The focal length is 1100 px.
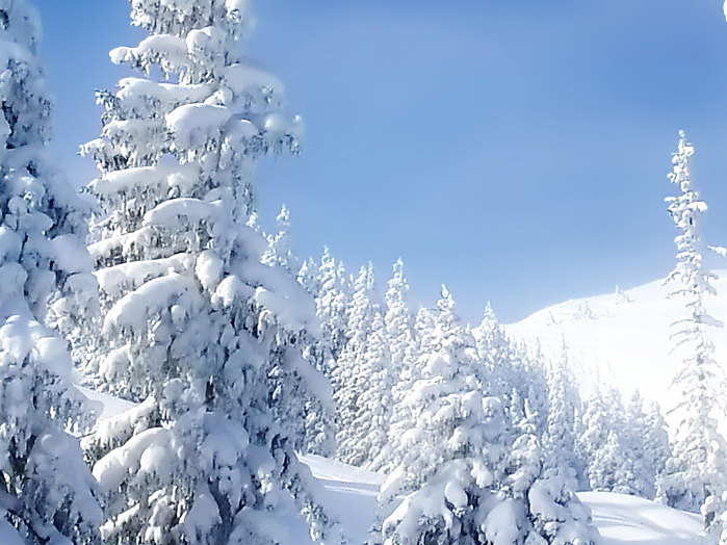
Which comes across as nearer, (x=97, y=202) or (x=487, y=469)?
(x=97, y=202)

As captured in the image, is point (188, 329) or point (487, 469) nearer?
point (188, 329)

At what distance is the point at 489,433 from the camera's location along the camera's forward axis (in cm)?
3718

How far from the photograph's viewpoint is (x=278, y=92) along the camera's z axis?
1797cm

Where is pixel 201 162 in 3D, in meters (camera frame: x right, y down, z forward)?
(-2.60, -1.78, 17.69)

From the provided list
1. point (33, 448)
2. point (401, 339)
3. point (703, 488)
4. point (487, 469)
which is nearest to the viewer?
point (33, 448)

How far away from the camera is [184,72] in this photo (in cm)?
1816

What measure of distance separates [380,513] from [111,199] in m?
32.9

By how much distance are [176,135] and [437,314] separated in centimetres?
2198

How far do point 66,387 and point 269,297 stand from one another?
3511mm

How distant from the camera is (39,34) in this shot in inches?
647

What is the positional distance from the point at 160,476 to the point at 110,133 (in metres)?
5.50

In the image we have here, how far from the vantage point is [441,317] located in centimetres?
3772

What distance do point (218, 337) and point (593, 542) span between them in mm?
22520

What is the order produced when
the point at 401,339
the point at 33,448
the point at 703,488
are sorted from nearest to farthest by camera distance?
1. the point at 33,448
2. the point at 703,488
3. the point at 401,339

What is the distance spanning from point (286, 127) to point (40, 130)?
3836 mm

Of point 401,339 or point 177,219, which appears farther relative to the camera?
point 401,339

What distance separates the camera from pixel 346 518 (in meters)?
48.0

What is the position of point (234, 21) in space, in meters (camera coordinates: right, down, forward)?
(-2.13, -4.16, 17.98)

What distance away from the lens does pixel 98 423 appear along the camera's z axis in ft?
57.3

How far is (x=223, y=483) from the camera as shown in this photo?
17.0 meters

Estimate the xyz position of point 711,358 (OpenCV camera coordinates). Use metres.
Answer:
(15.48, 3.75, 49.16)

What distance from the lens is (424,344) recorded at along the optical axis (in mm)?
41254
